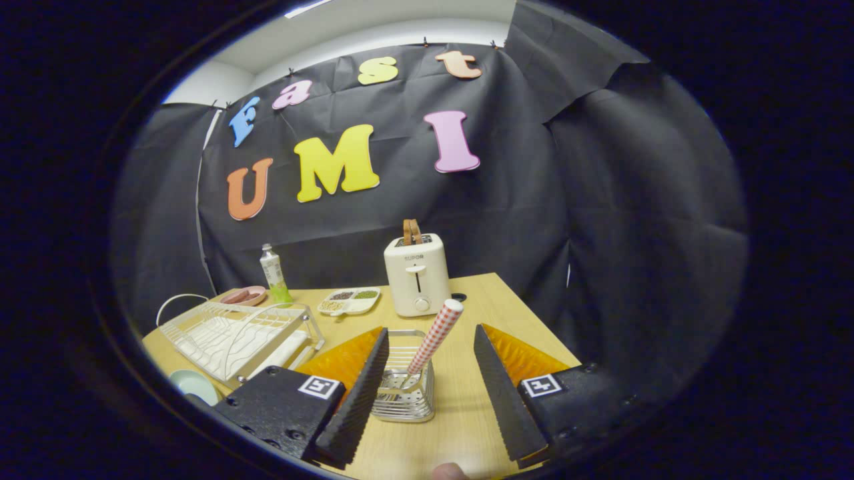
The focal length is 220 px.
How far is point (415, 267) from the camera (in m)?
0.406
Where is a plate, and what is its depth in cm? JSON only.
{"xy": [256, 289], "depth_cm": 61.3}
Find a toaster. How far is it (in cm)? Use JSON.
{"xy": [416, 267], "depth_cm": 40.6}
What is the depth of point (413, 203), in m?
0.740
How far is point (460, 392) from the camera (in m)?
0.201
